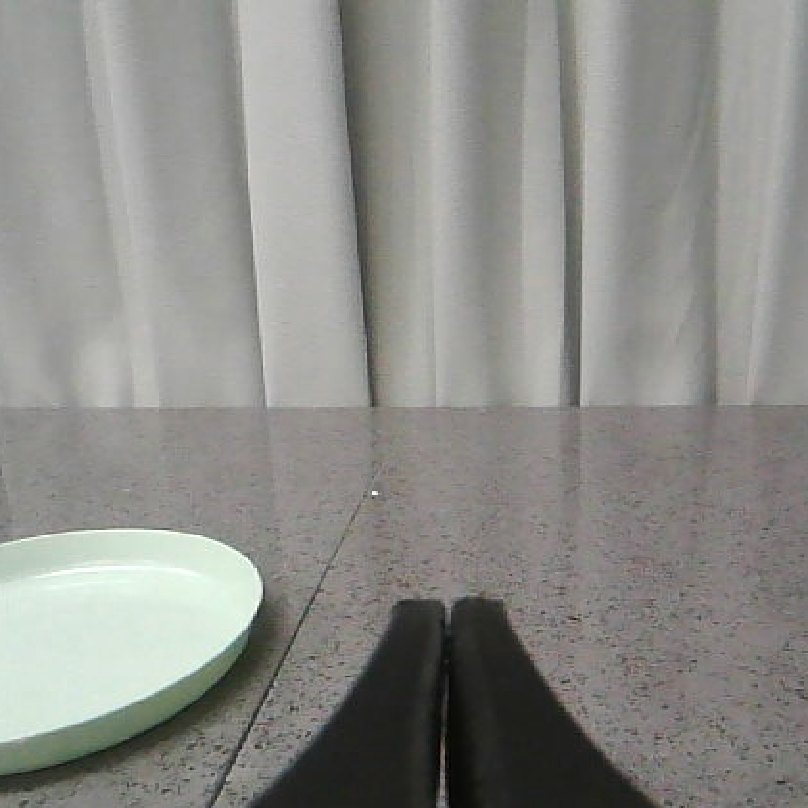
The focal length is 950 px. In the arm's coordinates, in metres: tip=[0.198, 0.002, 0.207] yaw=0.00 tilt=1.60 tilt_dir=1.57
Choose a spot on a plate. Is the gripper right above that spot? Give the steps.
Plate: pixel (39, 647)
Where the gripper would land: below the picture
Offset right in the picture: about -0.178 m
Offset up in the picture: about 0.253 m
Picture right, in the arm's axes = (cos(yaw), sin(yaw)) = (cos(0.00), sin(0.00)) = (1.000, 0.000)
Picture up, in the arm's axes = (-sin(yaw), cos(yaw)) = (0.000, 1.000)
Move = offset right * picture right + offset up * picture up = -0.178 * (1.000, 0.000) + 0.253 * (0.000, 1.000) = (-0.178, 0.253) m
Target = tip + move = (0.198, 0.002) + (-0.178, 0.253) = (0.020, 0.255) m
Length of the move = sqrt((-0.178)^2 + 0.253^2) = 0.309 m
Lined up (within 0.02 m)? 0.309 >= 0.02, so no
